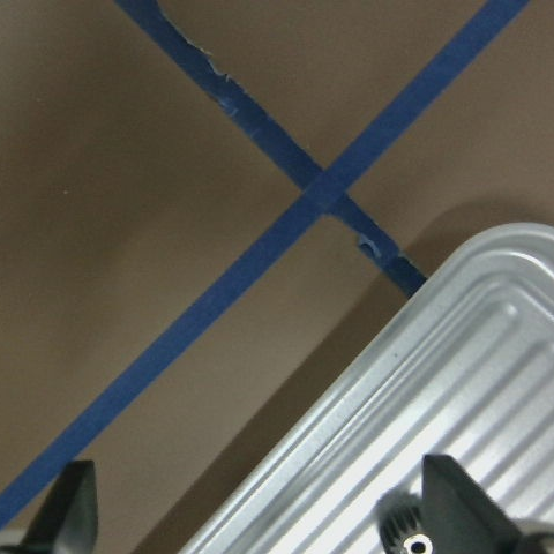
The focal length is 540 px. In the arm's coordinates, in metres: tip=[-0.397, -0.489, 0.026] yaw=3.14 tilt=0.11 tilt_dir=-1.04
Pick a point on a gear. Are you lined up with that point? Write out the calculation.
Gear: at (407, 529)
Going straight down, the gripper lands at: (254, 442)
Gap right in the image: about 0.050 m
Gap up in the image: about -0.027 m
Image right, in the arm's axes = (cos(yaw), sin(yaw)) = (cos(3.14), sin(3.14)) = (-1.000, 0.002)
Image up, in the arm's axes = (-sin(yaw), cos(yaw)) = (-0.002, -1.000)
Move = gap right * image right + gap up * image up = 0.050 * (-1.000, 0.002) + (-0.027) * (-0.002, -1.000) = (-0.050, 0.027) m
Goal = tip + move = (-0.397, -0.489) + (-0.050, 0.027) = (-0.447, -0.462) m
Distance to move = sqrt((-0.050)^2 + 0.027^2) = 0.057 m
Lined up (within 0.02 m)? 0.057 >= 0.02, so no
